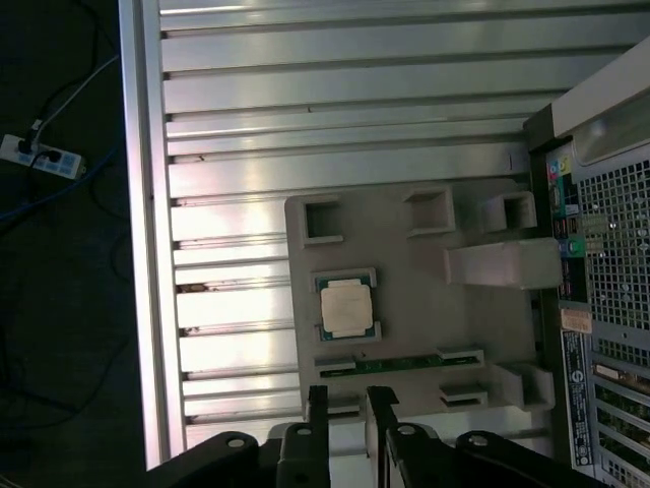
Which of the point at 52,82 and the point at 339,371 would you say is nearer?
the point at 339,371

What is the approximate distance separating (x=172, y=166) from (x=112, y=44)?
3.664ft

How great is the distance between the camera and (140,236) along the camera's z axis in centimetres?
36.4

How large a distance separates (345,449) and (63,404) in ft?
3.743

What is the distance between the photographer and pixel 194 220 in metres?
0.369

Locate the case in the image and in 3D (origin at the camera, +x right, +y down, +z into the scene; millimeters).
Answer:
[610, 305], at (214, 41, 296)

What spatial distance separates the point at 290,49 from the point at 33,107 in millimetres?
1193

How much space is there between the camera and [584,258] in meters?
0.320

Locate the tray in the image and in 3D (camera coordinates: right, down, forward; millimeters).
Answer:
(406, 264), at (76, 13, 365)

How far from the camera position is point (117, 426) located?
1.156 meters

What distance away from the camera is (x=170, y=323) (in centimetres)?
36.3

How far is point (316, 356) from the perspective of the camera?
0.358 metres

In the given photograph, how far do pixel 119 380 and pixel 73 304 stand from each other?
25.9 centimetres

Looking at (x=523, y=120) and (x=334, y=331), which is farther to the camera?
(x=523, y=120)

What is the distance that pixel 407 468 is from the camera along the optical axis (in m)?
0.093

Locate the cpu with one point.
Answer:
[346, 308]

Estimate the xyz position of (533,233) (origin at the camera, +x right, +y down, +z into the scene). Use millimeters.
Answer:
(192, -15, 365)

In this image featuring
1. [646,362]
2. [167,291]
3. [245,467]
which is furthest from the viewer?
[167,291]

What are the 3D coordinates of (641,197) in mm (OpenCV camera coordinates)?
(209, -34, 261)

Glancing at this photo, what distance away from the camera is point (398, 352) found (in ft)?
1.188
